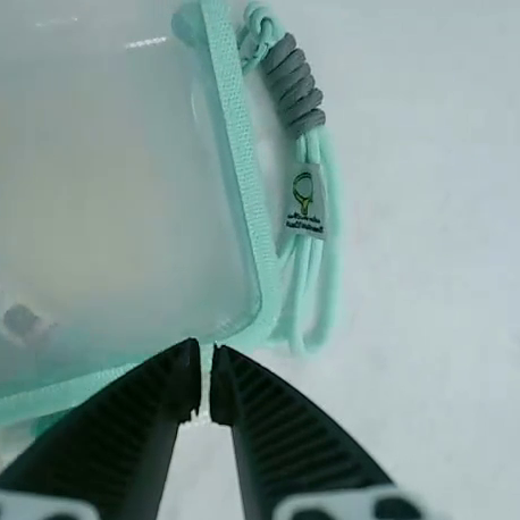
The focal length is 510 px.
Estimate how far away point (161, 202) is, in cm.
20.6
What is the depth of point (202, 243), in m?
0.21
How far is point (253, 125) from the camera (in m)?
0.21
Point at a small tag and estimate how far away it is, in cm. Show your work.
Position in the image: (305, 199)
Edges: (305, 164), (305, 234)
Size in the image = 234 - 164 = 70 px
Physical size: about 2.9 cm
Depth = focal length * physical size / size in the image = 510 * 2.9 / 70 = 21.1 cm
